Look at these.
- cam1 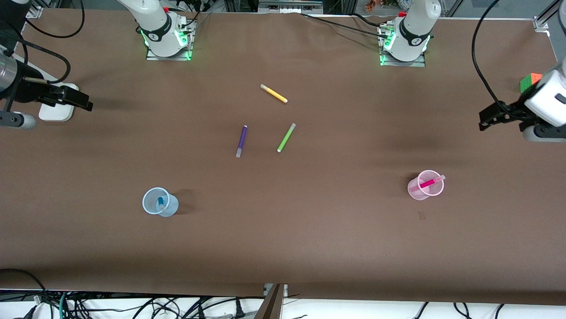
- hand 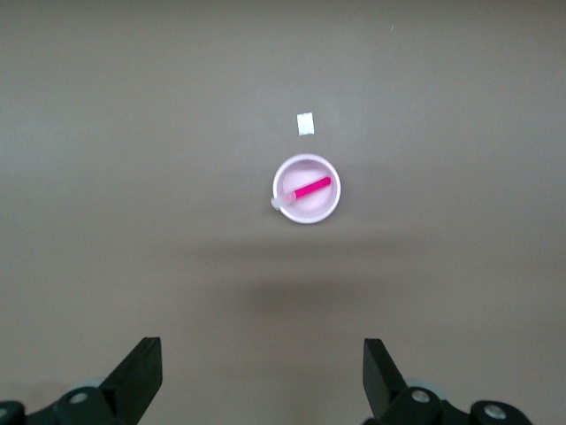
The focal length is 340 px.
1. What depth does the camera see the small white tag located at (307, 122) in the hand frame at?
529 mm from the camera.
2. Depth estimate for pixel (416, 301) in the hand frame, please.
About 566 mm.
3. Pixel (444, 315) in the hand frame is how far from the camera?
568 mm, roughly.
